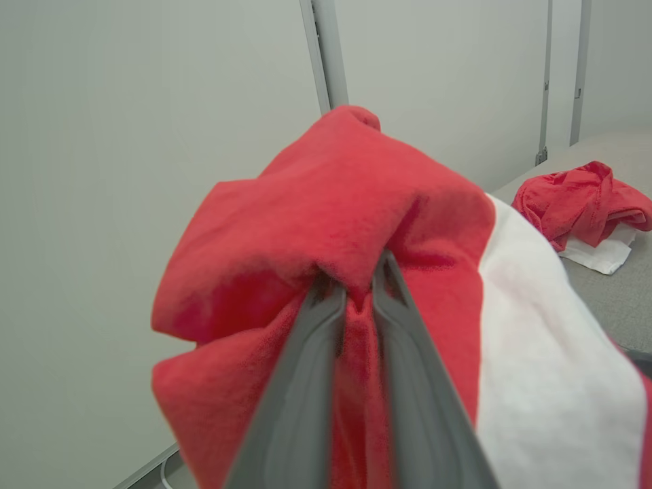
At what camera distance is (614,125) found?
3.324 ft

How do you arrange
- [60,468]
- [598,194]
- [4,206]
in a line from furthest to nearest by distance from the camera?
[60,468], [4,206], [598,194]

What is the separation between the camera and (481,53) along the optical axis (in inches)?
36.68

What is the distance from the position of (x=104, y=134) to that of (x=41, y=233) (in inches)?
6.14

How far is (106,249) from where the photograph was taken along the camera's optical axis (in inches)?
20.64

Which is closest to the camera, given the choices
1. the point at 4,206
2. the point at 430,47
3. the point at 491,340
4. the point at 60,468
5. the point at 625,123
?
the point at 491,340

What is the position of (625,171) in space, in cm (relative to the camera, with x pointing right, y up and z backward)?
(62.9, 15.4, -60.9)

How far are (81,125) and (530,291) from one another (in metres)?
0.566

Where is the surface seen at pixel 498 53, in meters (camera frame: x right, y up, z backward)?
(0.559, 0.621, -0.987)

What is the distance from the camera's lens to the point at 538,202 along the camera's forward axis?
423 millimetres

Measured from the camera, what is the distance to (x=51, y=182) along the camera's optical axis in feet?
1.528

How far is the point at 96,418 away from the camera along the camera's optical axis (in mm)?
576

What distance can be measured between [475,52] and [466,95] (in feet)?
0.408

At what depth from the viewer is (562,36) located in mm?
1052

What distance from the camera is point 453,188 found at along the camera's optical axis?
103 mm

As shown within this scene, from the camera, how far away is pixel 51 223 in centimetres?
47.8

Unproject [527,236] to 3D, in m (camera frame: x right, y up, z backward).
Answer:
(0.073, 0.003, -0.112)

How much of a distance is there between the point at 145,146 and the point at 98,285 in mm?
220

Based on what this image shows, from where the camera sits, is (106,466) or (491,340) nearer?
(491,340)

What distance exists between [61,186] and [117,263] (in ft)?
0.428

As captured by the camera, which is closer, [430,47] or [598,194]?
[598,194]

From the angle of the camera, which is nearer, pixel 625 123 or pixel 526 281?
pixel 526 281

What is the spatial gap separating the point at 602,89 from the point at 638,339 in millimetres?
1142
